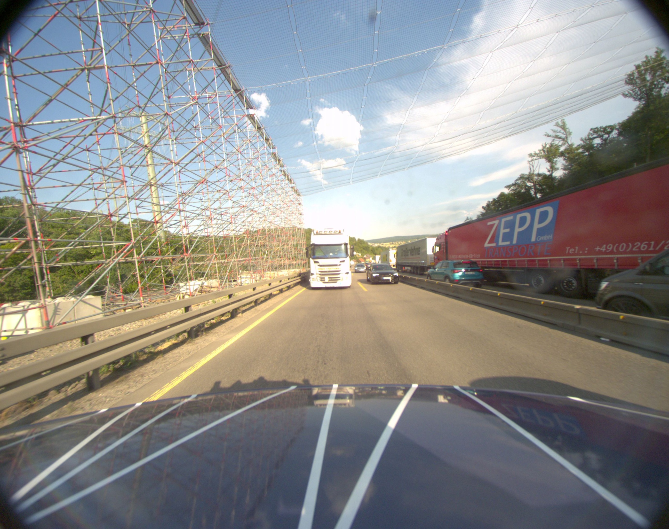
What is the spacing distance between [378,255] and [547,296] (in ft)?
222

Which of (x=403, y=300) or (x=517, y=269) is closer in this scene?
(x=403, y=300)

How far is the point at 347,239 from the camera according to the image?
1671cm

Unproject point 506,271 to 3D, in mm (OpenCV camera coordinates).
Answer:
(9125, 229, 12568)

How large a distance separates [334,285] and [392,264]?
32.9 m

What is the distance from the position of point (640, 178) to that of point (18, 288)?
61.2m

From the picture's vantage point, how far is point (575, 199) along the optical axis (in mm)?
8317

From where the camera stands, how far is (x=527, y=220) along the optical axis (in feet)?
34.2

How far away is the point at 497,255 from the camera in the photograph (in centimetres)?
1239

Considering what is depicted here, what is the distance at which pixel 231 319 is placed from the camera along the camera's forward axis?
6.94m

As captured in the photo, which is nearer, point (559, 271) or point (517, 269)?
point (559, 271)

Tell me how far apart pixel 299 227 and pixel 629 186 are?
4413cm

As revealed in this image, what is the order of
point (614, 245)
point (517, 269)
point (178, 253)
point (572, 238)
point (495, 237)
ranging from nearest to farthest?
1. point (614, 245)
2. point (572, 238)
3. point (517, 269)
4. point (495, 237)
5. point (178, 253)

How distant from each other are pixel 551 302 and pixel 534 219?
3.67m

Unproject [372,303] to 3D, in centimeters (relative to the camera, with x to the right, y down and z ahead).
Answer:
(148, 146, 960)

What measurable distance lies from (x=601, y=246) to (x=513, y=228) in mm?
3939

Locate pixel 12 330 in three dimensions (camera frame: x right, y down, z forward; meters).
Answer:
(-8.00, 1.57, 5.82)

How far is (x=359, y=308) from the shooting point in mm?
8558

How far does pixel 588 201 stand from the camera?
7.89 metres

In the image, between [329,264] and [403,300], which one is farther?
[329,264]

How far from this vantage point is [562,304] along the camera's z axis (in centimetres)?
823

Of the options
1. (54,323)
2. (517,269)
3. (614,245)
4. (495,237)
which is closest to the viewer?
(54,323)

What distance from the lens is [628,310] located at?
4.55 metres
